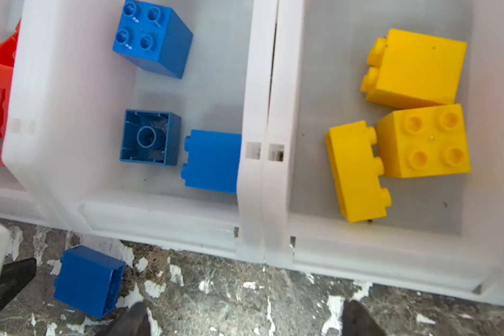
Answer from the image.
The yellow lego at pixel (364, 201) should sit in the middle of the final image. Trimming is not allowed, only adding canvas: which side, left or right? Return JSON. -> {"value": "right"}
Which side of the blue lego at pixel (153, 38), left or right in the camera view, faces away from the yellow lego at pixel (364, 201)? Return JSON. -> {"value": "left"}
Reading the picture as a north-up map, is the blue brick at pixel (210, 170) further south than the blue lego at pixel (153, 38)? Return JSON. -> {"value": "yes"}
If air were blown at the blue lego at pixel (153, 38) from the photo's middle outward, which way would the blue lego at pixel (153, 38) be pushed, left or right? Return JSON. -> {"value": "left"}
